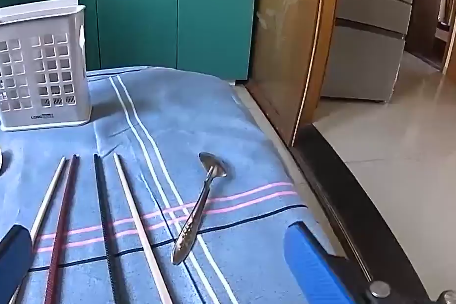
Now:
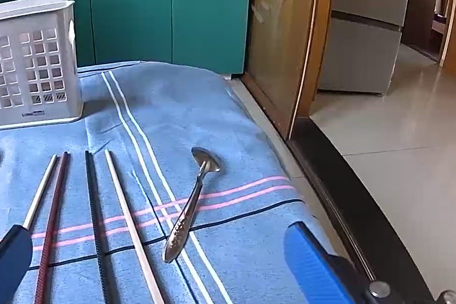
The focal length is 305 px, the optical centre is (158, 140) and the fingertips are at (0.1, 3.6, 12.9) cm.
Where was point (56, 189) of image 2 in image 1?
[66, 191]
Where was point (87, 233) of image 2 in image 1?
[96, 235]
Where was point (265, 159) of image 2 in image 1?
[270, 165]
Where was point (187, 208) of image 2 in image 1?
[195, 212]
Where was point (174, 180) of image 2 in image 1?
[182, 185]
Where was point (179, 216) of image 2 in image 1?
[187, 220]
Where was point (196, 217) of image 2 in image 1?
[204, 221]
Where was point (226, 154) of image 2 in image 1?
[232, 160]
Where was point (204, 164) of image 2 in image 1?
[211, 169]
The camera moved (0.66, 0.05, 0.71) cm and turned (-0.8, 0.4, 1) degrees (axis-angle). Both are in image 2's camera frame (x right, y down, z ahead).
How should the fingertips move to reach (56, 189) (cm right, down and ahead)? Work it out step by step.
In image 1: (66, 191)
Lens distortion: small
Corrected for the turn = (66, 191) rotated by (0.8, -0.4, -1) degrees = (65, 188)
Shift in x = 65 - 56 = 9 px, too small to triangulate
Depth ~ 29.2 cm
Right of the camera ~ -10.3 cm
Down from the camera ~ 5.0 cm
From the fingertips = (right, down, depth) - fingertips = (-10.3, 5.0, 29.2) - (0.1, 3.6, 12.9) = (-10.4, 1.4, 16.3) cm
Would closing now pinch that exact spot? no
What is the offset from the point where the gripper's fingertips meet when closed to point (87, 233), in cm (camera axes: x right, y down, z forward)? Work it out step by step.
In image 1: (96, 235)
Lens distortion: small
Corrected for the turn = (96, 235) rotated by (0.8, -0.4, -1) degrees = (96, 232)
Shift in x = 96 - 87 = 9 px, too small to triangulate
Depth ~ 25.0 cm
Right of the camera ~ -6.2 cm
Down from the camera ~ 8.1 cm
From the fingertips = (right, down, depth) - fingertips = (-6.2, 8.1, 25.0) - (0.1, 3.6, 12.9) = (-6.3, 4.5, 12.1) cm
Would closing now pinch that exact spot? no
